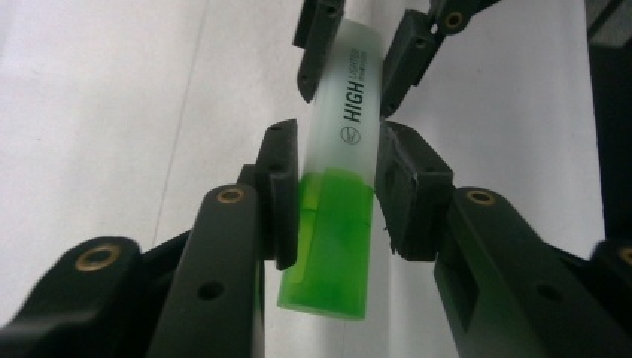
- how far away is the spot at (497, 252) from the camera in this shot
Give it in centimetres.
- Looks like 6.0 cm.
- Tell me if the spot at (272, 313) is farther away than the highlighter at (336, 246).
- Yes
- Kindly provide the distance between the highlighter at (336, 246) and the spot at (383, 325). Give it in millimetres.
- The distance is about 71 mm.
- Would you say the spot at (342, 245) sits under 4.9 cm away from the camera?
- No
